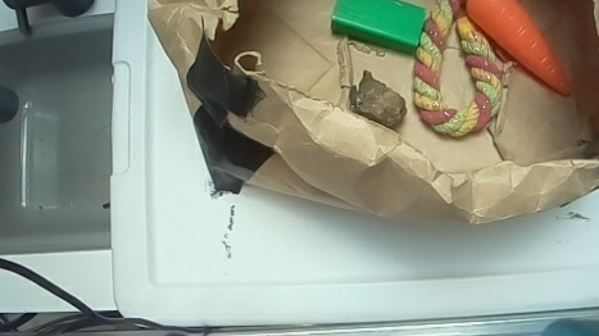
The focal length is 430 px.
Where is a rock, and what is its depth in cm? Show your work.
Pixel: (380, 98)
Edges: (353, 86), (401, 122)
Size in pixels = √((401 − 353)² + (122 − 86)²) = 60 px
True size ≈ 4.1 cm
Distance = focal length × true size / size in pixels = 430 × 4.1 / 60 = 29.4 cm
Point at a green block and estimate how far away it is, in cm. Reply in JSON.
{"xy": [380, 16], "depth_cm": 28.3}
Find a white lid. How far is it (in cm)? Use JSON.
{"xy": [393, 248], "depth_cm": 28.4}
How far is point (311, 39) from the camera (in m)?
0.297
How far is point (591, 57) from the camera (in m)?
0.271
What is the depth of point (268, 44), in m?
0.298
